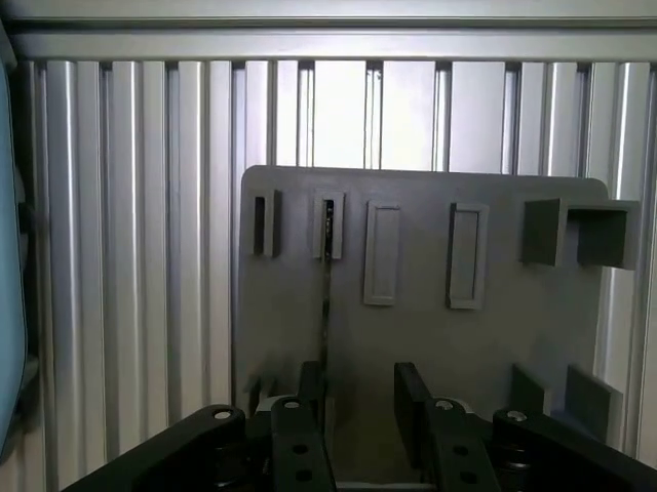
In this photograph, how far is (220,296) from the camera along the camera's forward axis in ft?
0.795

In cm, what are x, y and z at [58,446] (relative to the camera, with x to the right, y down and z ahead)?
(-17.0, 12.4, 25.2)

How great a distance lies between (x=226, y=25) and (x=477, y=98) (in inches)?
6.08

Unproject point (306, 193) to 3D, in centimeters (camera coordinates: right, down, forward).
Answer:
(-1.2, -3.3, 23.1)

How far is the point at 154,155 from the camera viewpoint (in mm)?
239

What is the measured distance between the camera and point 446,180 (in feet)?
0.746

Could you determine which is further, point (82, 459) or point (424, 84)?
point (82, 459)

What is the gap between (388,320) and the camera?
233mm

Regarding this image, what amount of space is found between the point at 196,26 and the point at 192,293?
0.529ft

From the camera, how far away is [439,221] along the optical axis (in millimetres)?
228

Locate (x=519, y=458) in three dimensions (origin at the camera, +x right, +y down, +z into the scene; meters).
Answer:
(0.046, 0.050, 0.096)

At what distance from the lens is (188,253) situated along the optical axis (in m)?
0.241

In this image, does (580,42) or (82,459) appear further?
(82,459)

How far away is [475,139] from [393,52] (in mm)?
69

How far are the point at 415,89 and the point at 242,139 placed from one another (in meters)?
0.104

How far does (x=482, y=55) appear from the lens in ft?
0.750

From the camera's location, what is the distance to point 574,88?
22.9 centimetres

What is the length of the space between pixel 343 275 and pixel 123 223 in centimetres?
13.6

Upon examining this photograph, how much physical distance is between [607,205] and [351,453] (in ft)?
0.633

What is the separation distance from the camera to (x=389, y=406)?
237 mm
